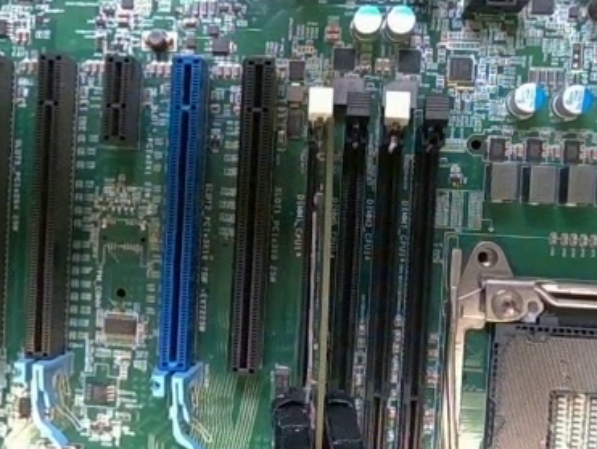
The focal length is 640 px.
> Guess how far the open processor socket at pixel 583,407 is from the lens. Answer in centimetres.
18.2 centimetres.
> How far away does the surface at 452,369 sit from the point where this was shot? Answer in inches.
7.2 inches.
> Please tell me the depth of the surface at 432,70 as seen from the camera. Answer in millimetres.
186 millimetres.
